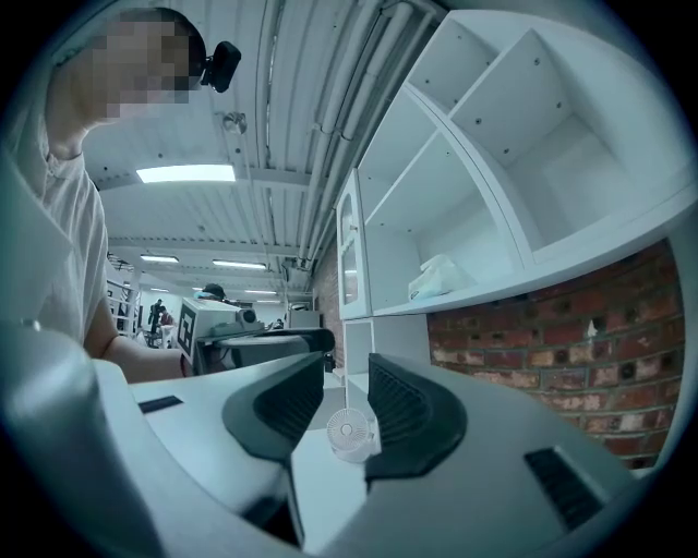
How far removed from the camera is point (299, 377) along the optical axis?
8.0 centimetres

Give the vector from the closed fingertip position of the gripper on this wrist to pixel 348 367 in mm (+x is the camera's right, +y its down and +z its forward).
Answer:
(16, 368, 582)

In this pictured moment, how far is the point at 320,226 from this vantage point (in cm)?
216.7

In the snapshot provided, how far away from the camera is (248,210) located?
228.2cm

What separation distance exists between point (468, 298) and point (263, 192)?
8.115 feet

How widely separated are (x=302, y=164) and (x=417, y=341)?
6.584 feet

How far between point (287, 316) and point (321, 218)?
68.48 inches

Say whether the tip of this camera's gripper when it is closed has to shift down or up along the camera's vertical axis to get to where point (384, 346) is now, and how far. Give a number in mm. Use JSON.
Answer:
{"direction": "down", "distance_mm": 168}

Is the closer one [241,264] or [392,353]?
[392,353]

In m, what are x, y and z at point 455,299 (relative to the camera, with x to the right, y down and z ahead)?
(0.173, 0.038, 0.233)

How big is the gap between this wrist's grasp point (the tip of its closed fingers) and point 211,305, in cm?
17.4

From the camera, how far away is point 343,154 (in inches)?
45.60

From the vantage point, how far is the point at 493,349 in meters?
0.372

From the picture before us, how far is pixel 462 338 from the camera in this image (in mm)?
482

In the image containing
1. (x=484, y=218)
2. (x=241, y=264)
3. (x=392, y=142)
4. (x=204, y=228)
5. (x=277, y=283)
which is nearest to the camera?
(x=484, y=218)

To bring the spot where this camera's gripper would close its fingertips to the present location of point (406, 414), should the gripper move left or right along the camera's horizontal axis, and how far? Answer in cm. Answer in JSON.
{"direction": "right", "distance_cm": 3.8}

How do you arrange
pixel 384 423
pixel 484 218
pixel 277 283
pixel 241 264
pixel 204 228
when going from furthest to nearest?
pixel 277 283
pixel 241 264
pixel 204 228
pixel 484 218
pixel 384 423

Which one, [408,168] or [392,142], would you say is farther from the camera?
[392,142]

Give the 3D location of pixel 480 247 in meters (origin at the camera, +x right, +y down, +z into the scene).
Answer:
(0.383, -0.078, 0.393)

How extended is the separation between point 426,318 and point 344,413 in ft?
1.621

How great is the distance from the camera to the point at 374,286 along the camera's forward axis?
1.733 ft

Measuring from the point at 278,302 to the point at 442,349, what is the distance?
3.880 meters

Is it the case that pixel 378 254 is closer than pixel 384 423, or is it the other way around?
pixel 384 423

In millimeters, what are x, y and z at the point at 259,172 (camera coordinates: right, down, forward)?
(-995, -1166, 1572)

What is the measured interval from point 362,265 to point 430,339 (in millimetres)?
433

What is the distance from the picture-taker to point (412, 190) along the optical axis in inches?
16.42

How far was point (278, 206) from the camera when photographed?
2.286m
